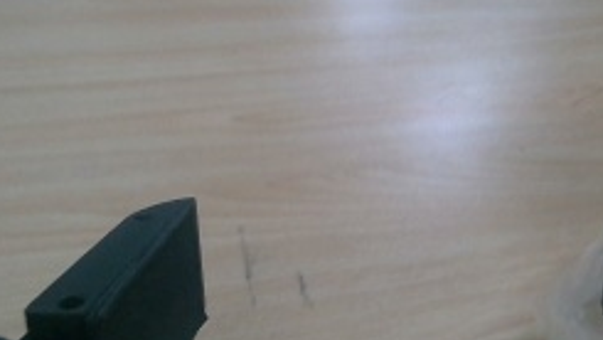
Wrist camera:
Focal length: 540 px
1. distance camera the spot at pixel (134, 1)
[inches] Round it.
16 inches.
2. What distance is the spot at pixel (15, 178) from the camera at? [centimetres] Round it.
26 centimetres.
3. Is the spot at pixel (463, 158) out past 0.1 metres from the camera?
Yes.
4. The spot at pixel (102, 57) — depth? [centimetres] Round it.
34 centimetres.
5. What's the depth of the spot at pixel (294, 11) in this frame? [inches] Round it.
16 inches.
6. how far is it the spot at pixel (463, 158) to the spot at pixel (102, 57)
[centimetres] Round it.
22 centimetres.
